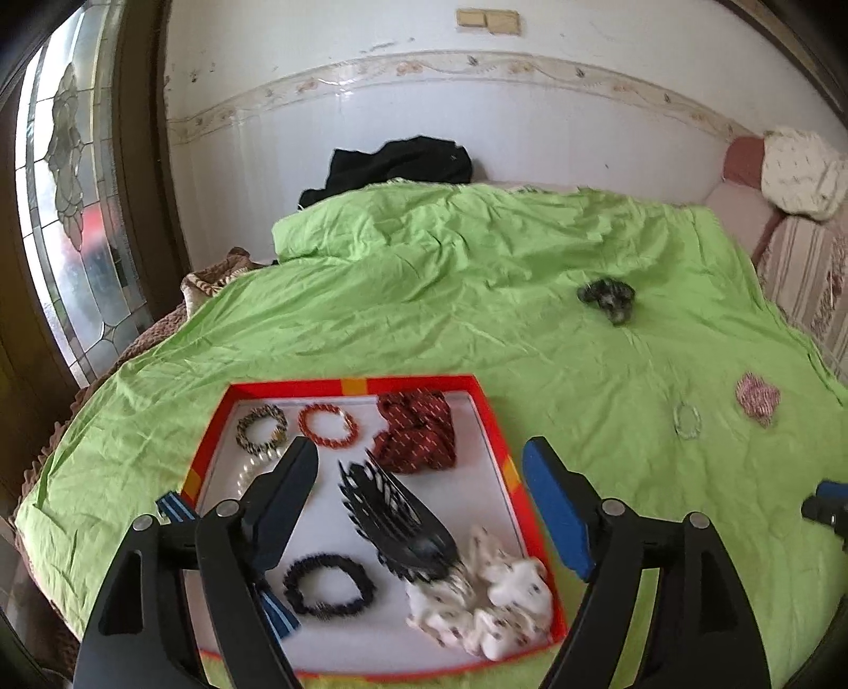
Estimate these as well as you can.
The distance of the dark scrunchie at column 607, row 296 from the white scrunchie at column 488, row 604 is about 47 centimetres.
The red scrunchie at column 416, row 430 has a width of 6 centimetres.
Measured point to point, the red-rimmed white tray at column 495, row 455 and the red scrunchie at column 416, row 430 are 7 centimetres apart.
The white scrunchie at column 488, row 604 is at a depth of 14 centimetres.
